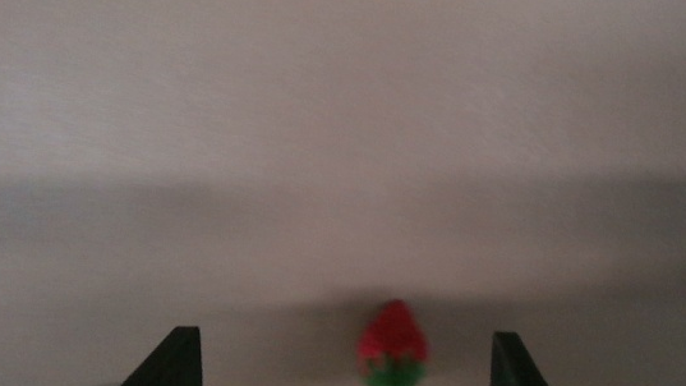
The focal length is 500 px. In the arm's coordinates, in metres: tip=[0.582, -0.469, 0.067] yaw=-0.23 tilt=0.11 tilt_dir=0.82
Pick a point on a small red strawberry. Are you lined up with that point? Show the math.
Small red strawberry: pixel (392, 348)
Where the gripper would land: (348, 304)
Error right in the picture: about 0.019 m
Error up in the picture: about -0.015 m
Picture right, in the arm's axes = (cos(yaw), sin(yaw)) = (cos(-0.23), sin(-0.23)) = (0.974, -0.228)
Picture up, in the arm's axes = (-sin(yaw), cos(yaw)) = (0.228, 0.974)
Move = error right * picture right + error up * picture up = 0.019 * (0.974, -0.228) + (-0.015) * (0.228, 0.974) = (0.015, -0.019) m
New position = tip + move = (0.582, -0.469) + (0.015, -0.019) = (0.597, -0.488) m
Distance to move = sqrt(0.015^2 + (-0.019)^2) = 0.024 m
Lined up (within 0.02 m)? 0.024 >= 0.02, so no
